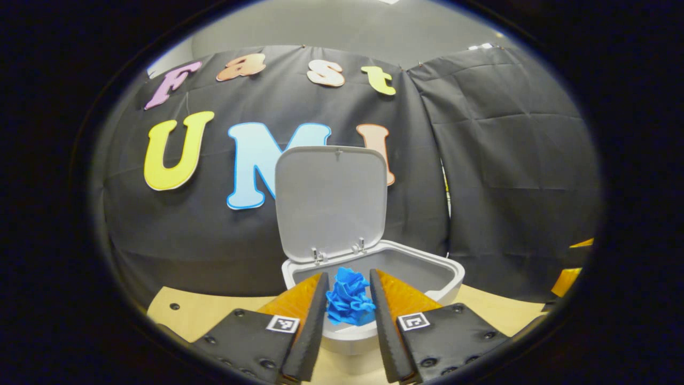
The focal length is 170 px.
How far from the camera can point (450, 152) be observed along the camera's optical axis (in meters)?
0.719

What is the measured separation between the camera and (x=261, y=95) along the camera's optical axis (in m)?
0.513

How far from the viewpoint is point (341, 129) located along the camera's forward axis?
661 millimetres

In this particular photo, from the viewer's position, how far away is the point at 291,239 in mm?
266

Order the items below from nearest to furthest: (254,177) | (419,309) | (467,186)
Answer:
(419,309), (254,177), (467,186)

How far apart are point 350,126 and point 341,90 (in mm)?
243

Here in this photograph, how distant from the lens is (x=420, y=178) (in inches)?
29.94

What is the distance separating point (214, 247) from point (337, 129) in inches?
26.92

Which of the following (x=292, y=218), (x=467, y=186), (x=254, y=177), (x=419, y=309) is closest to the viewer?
(x=419, y=309)

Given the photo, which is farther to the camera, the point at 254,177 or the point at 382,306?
the point at 254,177

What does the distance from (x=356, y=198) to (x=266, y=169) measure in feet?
1.189

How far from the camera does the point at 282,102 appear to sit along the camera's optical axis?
558 millimetres

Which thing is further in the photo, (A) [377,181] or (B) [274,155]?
(B) [274,155]

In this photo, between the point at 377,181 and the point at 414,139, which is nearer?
the point at 377,181

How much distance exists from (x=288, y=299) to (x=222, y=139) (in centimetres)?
60.9

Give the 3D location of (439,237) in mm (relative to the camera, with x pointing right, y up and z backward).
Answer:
(523, -236, -789)

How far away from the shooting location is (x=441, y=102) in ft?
2.391

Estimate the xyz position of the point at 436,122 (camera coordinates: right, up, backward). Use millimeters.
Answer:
(537, 489, -770)

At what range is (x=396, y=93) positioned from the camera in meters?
0.833

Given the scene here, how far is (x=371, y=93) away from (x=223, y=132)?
74.5cm

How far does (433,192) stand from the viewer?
74.9 cm

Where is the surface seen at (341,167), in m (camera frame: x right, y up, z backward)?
(0.000, 0.062, -0.292)

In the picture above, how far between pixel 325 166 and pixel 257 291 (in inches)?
21.91
